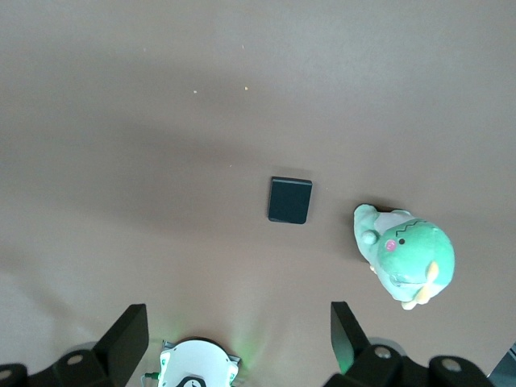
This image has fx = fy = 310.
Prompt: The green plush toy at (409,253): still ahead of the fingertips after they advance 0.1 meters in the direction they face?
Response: Yes

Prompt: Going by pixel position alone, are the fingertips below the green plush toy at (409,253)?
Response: Yes

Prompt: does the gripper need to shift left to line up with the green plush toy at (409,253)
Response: No

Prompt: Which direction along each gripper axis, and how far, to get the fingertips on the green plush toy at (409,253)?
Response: Right 0.215 meters, down 0.049 meters and forward 0.250 meters

